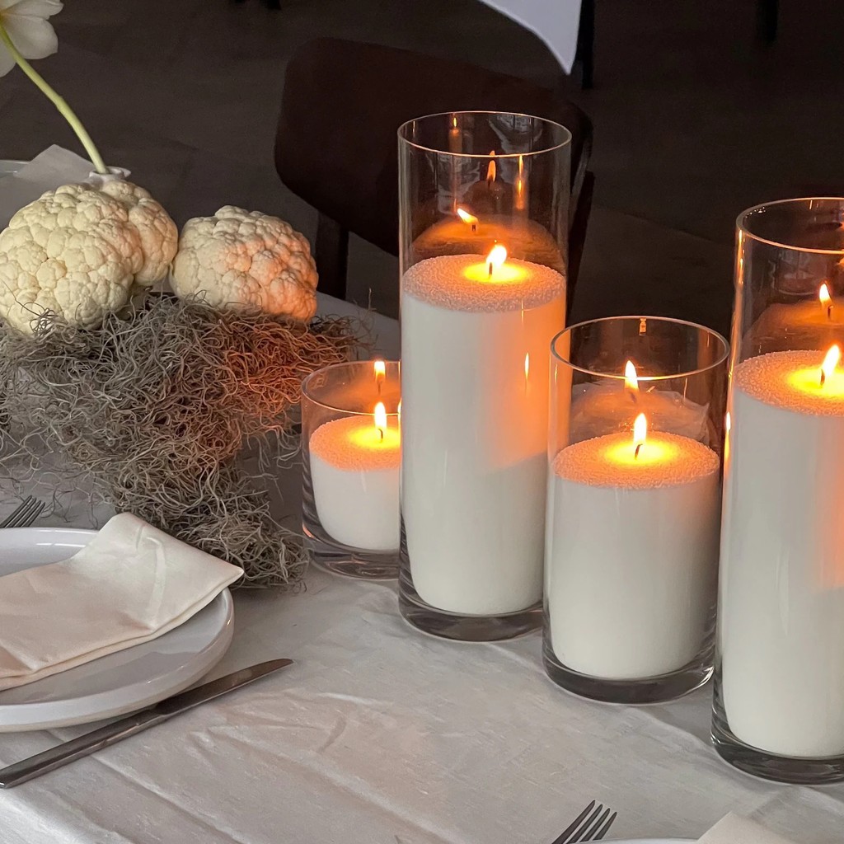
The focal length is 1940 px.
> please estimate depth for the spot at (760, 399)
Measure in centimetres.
The distance from the camera to the spot at (760, 399) is 108 centimetres.
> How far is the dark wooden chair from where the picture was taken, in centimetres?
From where the picture was taken, the dark wooden chair is about 225 centimetres away.
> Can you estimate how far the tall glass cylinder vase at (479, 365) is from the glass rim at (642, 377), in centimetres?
Straight-line distance, the glass rim at (642, 377) to the tall glass cylinder vase at (479, 365): 12 centimetres.
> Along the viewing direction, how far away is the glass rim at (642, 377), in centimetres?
The camera depth at the glass rim at (642, 377) is 115 centimetres.
